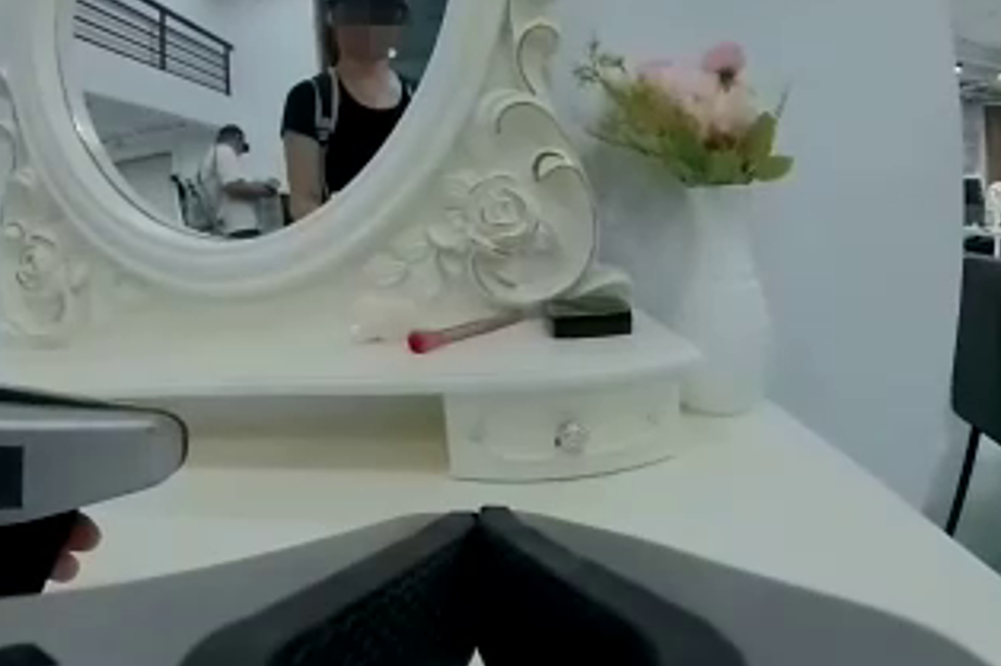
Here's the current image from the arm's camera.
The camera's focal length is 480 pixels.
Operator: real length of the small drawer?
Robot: Around 16.7 cm
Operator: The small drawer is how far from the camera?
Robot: Around 32.0 cm
